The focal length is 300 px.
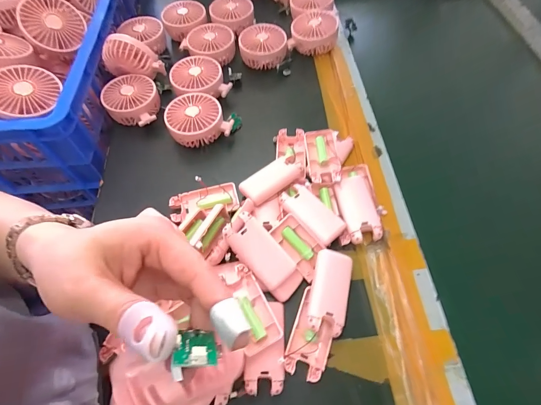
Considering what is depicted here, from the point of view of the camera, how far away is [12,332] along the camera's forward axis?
21.2cm

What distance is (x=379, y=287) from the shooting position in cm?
37.9

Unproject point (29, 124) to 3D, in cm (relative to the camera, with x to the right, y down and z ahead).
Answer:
(-30.7, -10.0, 38.4)

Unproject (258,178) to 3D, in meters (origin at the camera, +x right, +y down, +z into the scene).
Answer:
(-0.017, -0.034, 0.423)

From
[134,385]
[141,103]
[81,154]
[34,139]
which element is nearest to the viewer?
[134,385]

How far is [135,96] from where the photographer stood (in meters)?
0.50

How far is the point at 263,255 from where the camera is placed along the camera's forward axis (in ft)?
1.17

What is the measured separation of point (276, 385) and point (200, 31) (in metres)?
0.60

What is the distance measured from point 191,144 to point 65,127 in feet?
0.56

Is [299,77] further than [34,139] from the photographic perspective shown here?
Yes

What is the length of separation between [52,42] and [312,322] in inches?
22.16

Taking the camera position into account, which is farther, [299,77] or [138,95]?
[299,77]

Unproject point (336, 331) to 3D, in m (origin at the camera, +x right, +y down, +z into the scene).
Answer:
(0.074, 0.143, 0.335)

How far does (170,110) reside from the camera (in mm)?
468

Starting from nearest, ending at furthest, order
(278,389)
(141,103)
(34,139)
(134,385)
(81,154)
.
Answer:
1. (134,385)
2. (278,389)
3. (34,139)
4. (81,154)
5. (141,103)

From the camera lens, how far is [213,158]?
2.405 ft

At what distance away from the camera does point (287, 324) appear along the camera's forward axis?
1.167 feet

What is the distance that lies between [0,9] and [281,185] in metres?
0.52

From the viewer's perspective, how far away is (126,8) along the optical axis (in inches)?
26.40

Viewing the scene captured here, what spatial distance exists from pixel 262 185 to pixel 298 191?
0.05 metres

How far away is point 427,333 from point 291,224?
19.7cm

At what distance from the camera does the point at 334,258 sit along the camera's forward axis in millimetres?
366

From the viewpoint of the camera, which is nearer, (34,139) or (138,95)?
(34,139)
